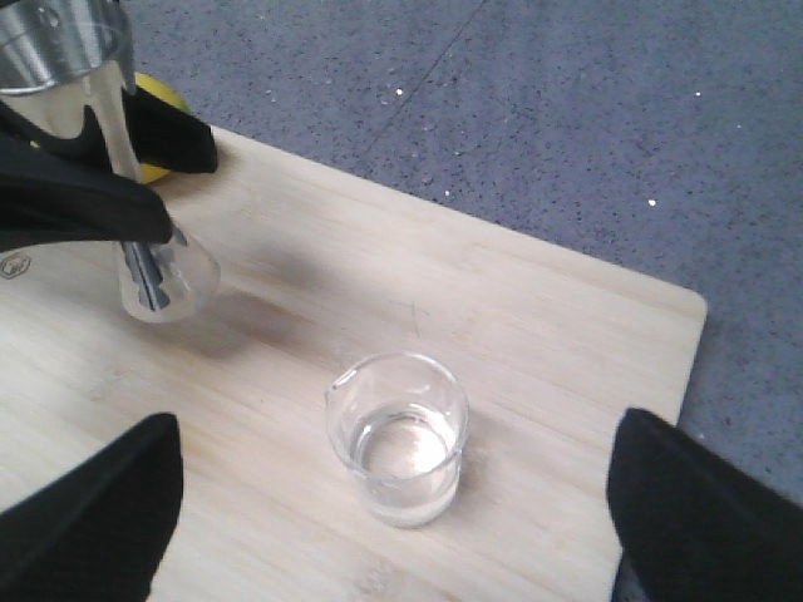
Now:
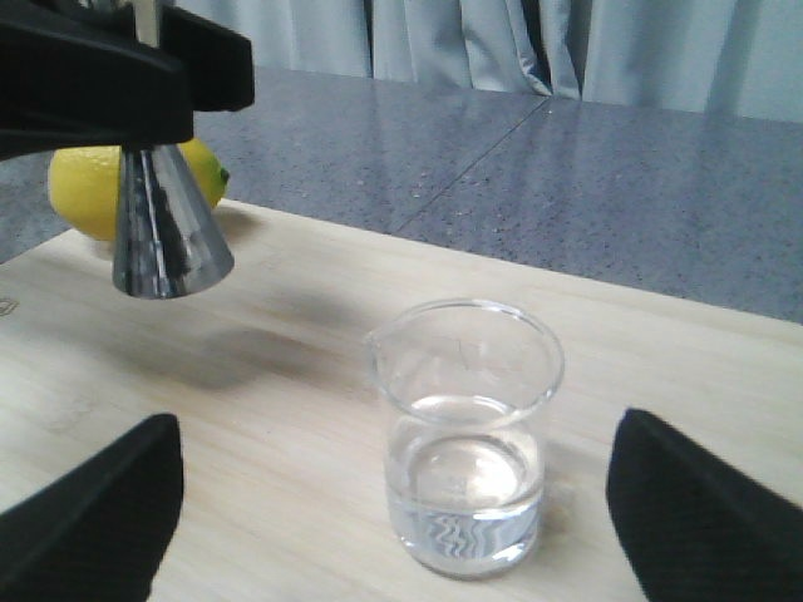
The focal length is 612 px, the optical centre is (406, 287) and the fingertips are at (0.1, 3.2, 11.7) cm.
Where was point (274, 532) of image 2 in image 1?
[270, 489]
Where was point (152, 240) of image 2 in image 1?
[144, 281]
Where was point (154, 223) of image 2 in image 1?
[143, 268]
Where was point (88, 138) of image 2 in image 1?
[78, 235]
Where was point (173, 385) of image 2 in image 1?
[180, 353]
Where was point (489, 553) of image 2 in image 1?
[421, 510]
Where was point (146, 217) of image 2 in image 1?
[137, 268]
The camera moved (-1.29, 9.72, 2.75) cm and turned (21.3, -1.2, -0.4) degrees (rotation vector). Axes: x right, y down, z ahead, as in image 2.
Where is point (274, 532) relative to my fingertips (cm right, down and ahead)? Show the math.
Match in image 1: (270, 489)
Lens distortion: small
With the camera's turn undone = (270, 489) rotated by (-21.3, 1.2, 0.4) degrees = (251, 789)
Disparity in y = 789 - 532 = 257 px
Pixels from centre = 789 - 287 = 502 px
Depth = (focal length * move down - pixels from centre * move ahead) / disparity = (612 * 9.72 - 502 * 2.75) / 257 = (5948.64 - 1380.5) / 257 = 4568.14 / 257 = 17.8 cm
Right of the camera = (x - centre x) * depth / focal length = (274 - 406) * 17.8 / 612 = -3.8 cm
Down from the camera = (y - centre y) * depth / focal length = (532 - 287) * 17.8 / 612 = 7.1 cm
From the fingertips = (right, down, depth) - fingertips = (-3.8, 7.1, 17.8) - (0.1, 3.2, 11.7) = (-3.9, 3.9, 6.1) cm
Between the fingers? no
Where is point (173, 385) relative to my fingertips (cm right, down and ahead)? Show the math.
Match in image 1: (180, 353)
Lens distortion: small
With the camera's turn undone = (180, 353) rotated by (-21.3, 1.2, 0.4) degrees = (167, 601)
Disparity in y = 601 - 385 = 216 px
Pixels from centre = 601 - 287 = 314 px
Depth = (focal length * move down - pixels from centre * move ahead) / disparity = (612 * 9.72 - 314 * 2.75) / 216 = (5948.64 - 863.5) / 216 = 5085.14 / 216 = 23.5 cm
Right of the camera = (x - centre x) * depth / focal length = (173 - 406) * 23.5 / 612 = -8.9 cm
Down from the camera = (y - centre y) * depth / focal length = (385 - 287) * 23.5 / 612 = 3.8 cm
From the fingertips = (right, down, depth) - fingertips = (-8.9, 3.8, 23.5) - (0.1, 3.2, 11.7) = (-9.0, 0.6, 11.8) cm
Between the fingers? no
